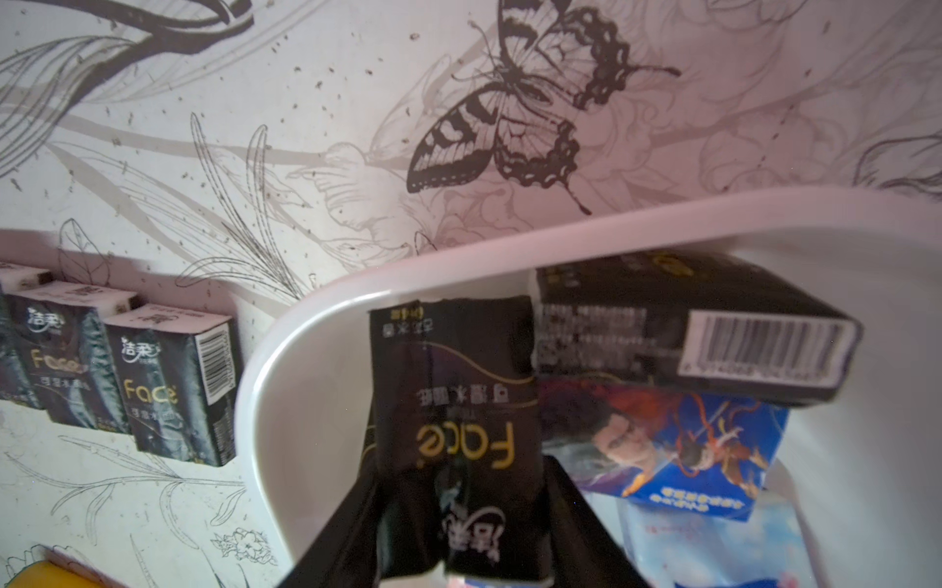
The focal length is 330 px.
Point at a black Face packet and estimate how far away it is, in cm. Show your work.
Position in the image: (459, 460)
Edge pixels: (376, 444), (539, 439)
Apparent span = √((539 − 376)² + (444 − 439)²) = 163 px
Real span ≈ 4.0 cm
Distance = focal length × real span / apparent span = 330 × 4.0 / 163 = 8.1 cm
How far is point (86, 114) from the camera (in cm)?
13.9
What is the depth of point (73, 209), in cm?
15.2
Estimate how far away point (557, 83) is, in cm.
10.7
